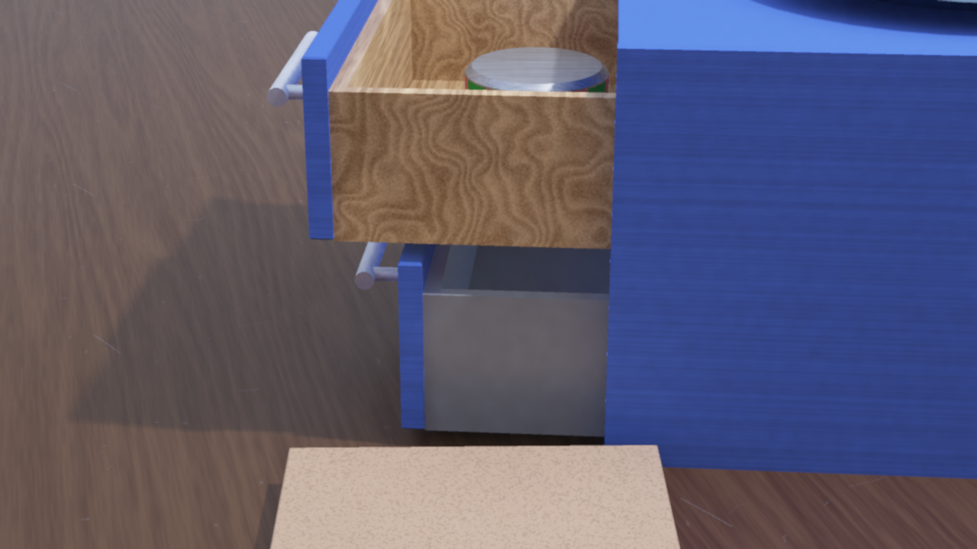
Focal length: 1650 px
> What's the depth to the spot at column 112, row 179?
A. 123.1 cm
B. 213.6 cm
A
> I'd like the distance from the camera to the spot at column 128, row 146.
A. 73.5 cm
B. 130.1 cm
C. 230.4 cm
B
> Let me know the depth of the spot at column 27, row 481.
A. 175.4 cm
B. 82.8 cm
C. 371.6 cm
B
> Identify the one closer to the camera: the spot at column 394, row 207 or the spot at column 467, row 279.
A. the spot at column 467, row 279
B. the spot at column 394, row 207
B
> What's the spatial distance between the spot at column 128, row 146 and the spot at column 112, row 179?
A. 7.7 cm
B. 3.8 cm
A
> Say which is nearer to the lens: the spot at column 130, row 457 or the spot at column 591, row 260.
A. the spot at column 130, row 457
B. the spot at column 591, row 260
A
> Please determine how far apart the spot at column 394, row 207 and the spot at column 467, row 279 are.
A. 136.8 cm
B. 38.5 cm
C. 20.4 cm
D. 72.6 cm
C
